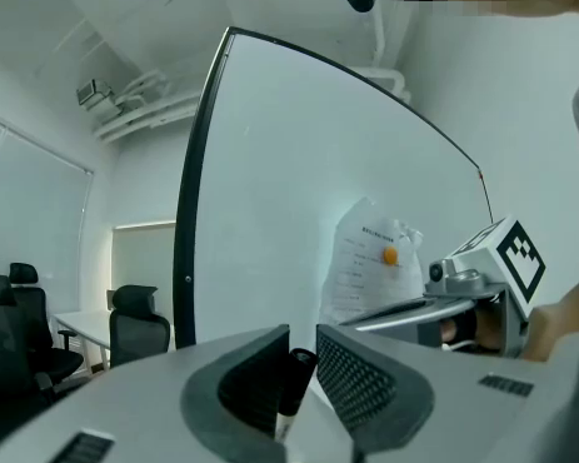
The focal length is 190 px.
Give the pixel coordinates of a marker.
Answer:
[293, 391]

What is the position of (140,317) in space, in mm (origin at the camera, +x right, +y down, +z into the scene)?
(-923, 526, 944)

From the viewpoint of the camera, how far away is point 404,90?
1.32 meters

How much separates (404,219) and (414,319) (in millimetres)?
263

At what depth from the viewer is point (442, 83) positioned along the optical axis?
1.41 m

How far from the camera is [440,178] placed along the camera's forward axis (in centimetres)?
42.5

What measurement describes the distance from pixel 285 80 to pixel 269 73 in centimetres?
3.1

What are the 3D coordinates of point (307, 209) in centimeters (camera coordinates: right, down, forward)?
(2.2, -2.8, 23.8)

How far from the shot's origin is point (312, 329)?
0.21 metres

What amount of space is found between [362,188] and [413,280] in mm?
183

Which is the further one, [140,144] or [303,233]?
[140,144]

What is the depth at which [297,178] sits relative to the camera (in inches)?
9.53

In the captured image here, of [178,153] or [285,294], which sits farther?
[178,153]

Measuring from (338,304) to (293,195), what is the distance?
0.15m

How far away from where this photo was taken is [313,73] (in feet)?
1.00

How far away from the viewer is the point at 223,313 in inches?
7.07

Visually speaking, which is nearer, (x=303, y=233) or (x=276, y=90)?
(x=303, y=233)

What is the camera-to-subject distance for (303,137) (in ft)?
0.85
